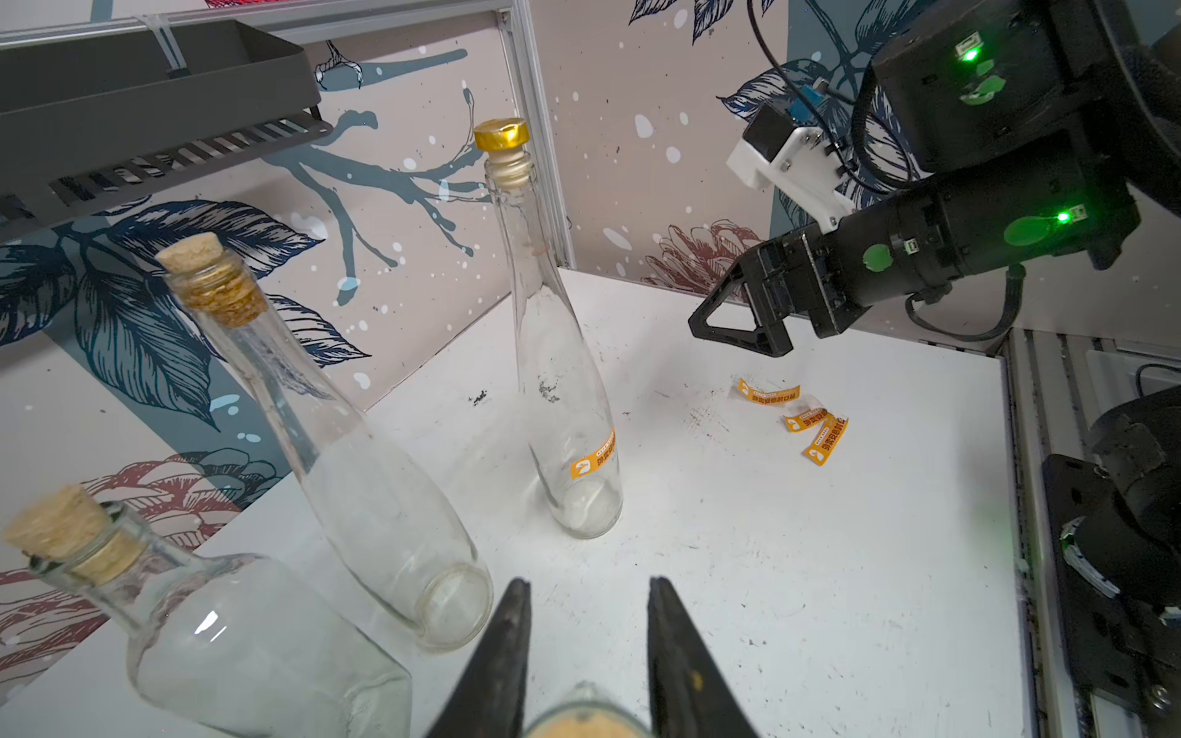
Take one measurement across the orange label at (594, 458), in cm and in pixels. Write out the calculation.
True span ≈ 4.5 cm
Endpoints: (572, 477), (615, 442)
Span in pixels = sqrt((615 - 572)^2 + (477 - 442)^2) = 55 px
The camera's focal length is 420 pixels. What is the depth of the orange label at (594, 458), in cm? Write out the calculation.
Distance = focal length * true span / span in pixels = 420 * 4.5 / 55 = 34.4 cm
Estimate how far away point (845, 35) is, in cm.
44.4
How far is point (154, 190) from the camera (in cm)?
30.0
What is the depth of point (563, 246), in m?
0.89
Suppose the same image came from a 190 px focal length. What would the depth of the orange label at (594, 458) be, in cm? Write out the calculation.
Distance = focal length * true span / span in pixels = 190 * 4.5 / 55 = 15.5 cm
